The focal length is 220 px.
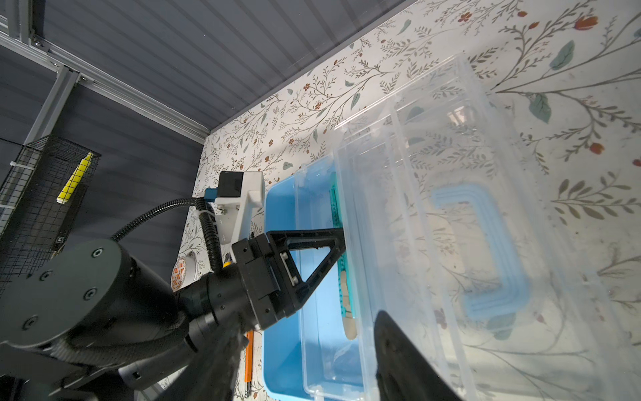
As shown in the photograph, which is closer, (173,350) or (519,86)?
(173,350)

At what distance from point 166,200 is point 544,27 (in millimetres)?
921

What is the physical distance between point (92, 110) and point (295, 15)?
632 millimetres

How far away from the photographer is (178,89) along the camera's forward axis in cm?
69.1

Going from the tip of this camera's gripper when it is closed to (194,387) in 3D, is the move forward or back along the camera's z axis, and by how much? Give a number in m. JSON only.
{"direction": "back", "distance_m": 0.036}

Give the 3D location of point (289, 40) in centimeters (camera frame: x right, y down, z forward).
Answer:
(-4.6, -33.4, 51.7)

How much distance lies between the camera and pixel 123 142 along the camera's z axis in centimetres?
68.8

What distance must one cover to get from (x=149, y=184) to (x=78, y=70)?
1.083ft

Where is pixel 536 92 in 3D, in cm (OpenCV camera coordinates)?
(24.6, -10.4, 24.2)

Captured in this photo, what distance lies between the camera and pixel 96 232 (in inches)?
24.08

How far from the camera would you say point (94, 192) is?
2.036 ft

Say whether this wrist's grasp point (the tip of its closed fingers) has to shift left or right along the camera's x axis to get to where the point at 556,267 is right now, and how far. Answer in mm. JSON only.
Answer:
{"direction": "right", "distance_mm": 220}

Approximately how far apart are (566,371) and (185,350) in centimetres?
30.2

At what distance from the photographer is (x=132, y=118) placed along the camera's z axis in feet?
2.348

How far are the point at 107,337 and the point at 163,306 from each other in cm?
3.5

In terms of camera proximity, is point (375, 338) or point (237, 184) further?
point (237, 184)

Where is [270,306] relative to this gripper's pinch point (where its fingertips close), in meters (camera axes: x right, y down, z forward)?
(-0.027, 0.025, 0.069)

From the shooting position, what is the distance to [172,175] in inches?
30.89

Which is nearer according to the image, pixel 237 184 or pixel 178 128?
pixel 237 184

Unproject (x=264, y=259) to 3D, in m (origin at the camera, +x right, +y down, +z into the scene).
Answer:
(-0.035, 0.047, 0.177)

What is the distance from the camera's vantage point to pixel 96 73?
637mm

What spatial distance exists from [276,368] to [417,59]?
465mm

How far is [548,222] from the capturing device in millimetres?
209

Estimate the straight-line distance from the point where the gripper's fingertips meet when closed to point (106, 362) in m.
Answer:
0.126

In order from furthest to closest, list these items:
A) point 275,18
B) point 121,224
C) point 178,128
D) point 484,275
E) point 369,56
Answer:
point 178,128 → point 121,224 → point 275,18 → point 369,56 → point 484,275

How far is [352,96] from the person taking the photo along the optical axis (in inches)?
16.43

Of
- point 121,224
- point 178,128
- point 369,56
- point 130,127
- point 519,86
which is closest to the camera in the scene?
point 519,86
